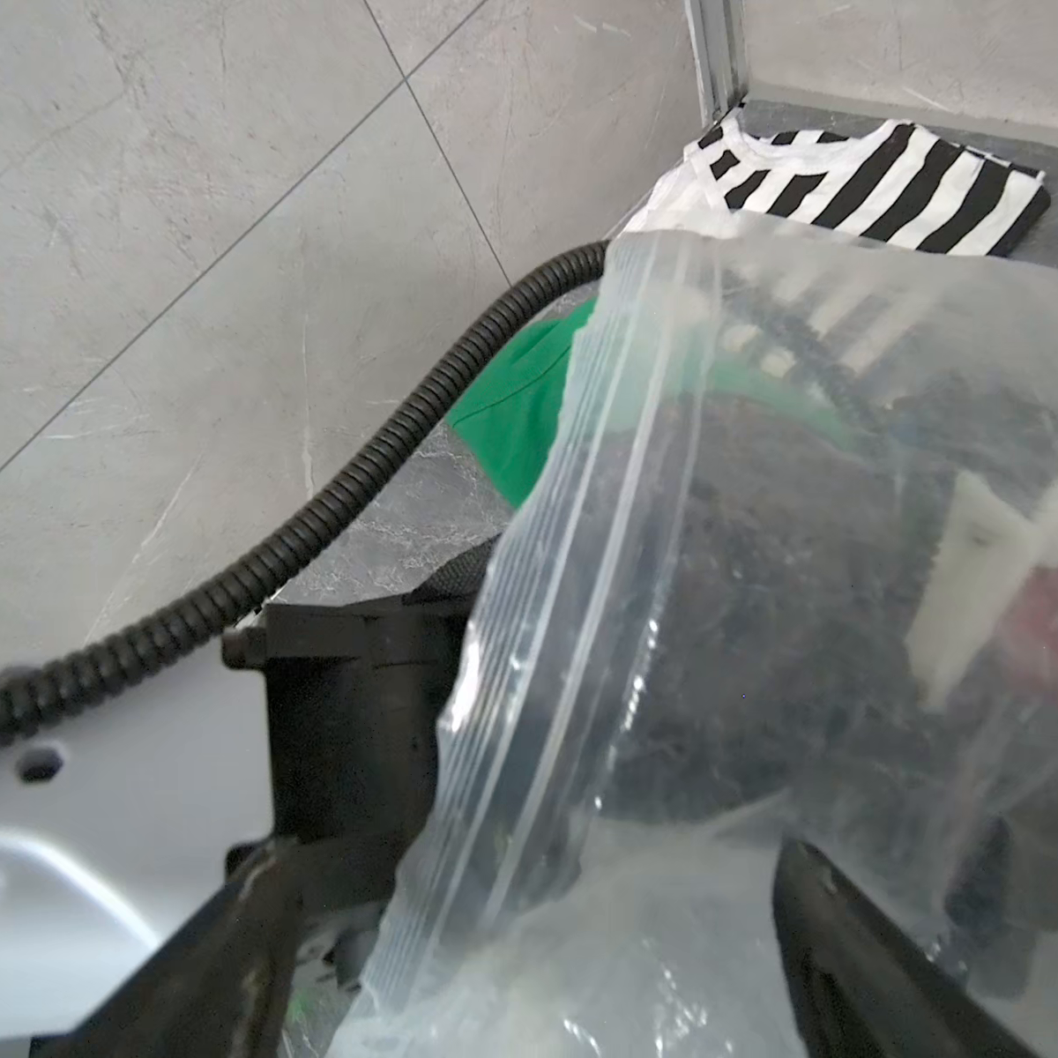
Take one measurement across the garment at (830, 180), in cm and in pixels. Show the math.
Actual size ≈ 26.7 cm
Endpoints: (672, 169), (1048, 196)
Size in pixels = √((1048 − 672)² + (196 − 169)²) = 377 px
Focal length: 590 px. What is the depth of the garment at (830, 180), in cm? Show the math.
Depth = focal length × actual size ÷ size in pixels = 590 × 26.7 ÷ 377 = 41.8 cm
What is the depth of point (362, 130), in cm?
43.3
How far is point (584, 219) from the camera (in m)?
0.58
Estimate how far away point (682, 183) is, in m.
0.50
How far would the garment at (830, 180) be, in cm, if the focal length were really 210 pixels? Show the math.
Depth = focal length × actual size ÷ size in pixels = 210 × 26.7 ÷ 377 = 14.9 cm
